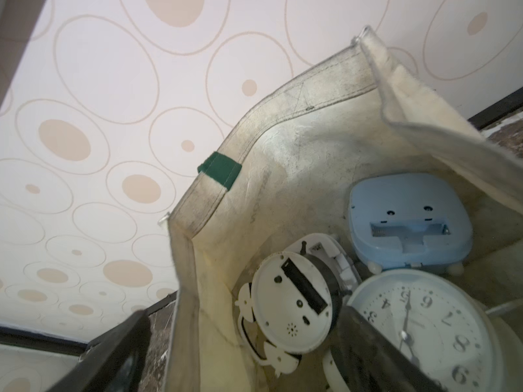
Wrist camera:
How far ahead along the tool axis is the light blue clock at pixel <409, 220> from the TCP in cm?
10.7 centimetres.

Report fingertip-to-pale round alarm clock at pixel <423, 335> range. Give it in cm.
15.2 centimetres.

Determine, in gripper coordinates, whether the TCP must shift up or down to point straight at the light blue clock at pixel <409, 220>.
Down.

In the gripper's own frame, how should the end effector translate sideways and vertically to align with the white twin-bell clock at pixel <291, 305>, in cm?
Right by 4.6 centimetres, then down by 10.1 centimetres.

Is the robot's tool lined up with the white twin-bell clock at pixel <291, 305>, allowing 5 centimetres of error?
Nope.

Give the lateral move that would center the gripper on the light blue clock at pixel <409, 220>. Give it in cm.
Right by 14.9 centimetres.

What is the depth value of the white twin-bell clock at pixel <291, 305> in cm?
21.8 centimetres.

